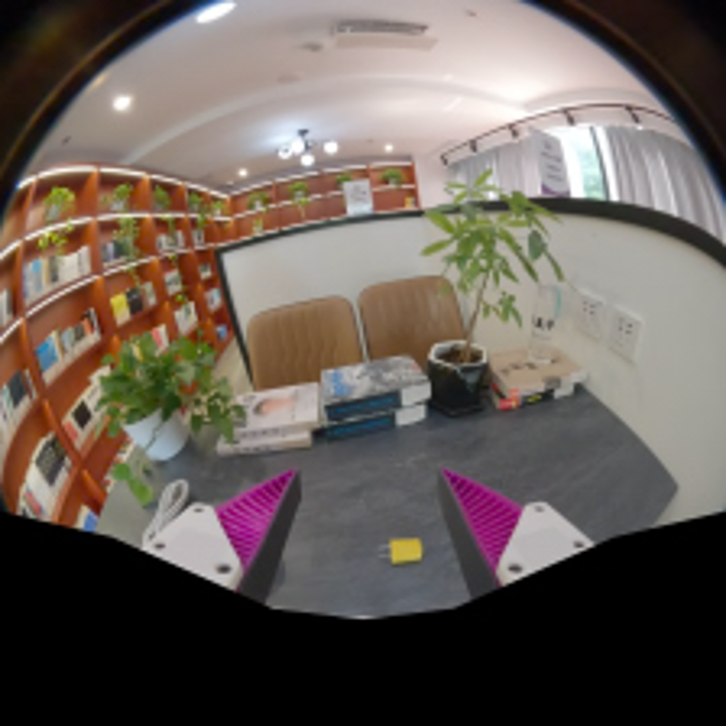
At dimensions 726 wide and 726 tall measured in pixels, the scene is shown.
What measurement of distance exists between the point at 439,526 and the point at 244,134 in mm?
3002

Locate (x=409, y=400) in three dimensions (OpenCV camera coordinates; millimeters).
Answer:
(89, 73, 536)

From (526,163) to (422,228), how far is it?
7.148 feet

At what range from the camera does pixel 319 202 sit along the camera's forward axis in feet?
13.684

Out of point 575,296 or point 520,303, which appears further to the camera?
point 520,303

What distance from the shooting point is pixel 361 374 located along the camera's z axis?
588 millimetres

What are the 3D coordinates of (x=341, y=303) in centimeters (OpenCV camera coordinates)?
(-7.7, -20.8, 98.4)

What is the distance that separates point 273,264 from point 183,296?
191.7 centimetres

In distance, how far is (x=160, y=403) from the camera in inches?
18.74

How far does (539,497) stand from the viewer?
1.091ft

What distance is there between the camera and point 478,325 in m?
1.122

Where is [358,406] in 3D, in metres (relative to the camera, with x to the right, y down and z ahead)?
(-0.010, 0.083, 0.523)

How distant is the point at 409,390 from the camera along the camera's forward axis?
1.734ft

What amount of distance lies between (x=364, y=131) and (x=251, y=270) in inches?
97.56

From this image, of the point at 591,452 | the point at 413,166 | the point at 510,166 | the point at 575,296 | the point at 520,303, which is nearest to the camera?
the point at 591,452

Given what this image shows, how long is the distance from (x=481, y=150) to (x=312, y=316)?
3482 mm

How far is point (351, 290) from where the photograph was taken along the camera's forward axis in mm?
1533

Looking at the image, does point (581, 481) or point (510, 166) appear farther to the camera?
point (510, 166)

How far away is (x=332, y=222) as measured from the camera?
53.53 inches

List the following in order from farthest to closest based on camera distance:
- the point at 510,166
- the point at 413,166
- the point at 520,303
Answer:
the point at 413,166 → the point at 510,166 → the point at 520,303

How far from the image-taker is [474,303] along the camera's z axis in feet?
3.700

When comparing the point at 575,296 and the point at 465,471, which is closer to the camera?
the point at 465,471

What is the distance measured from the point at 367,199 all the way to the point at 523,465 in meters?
1.493
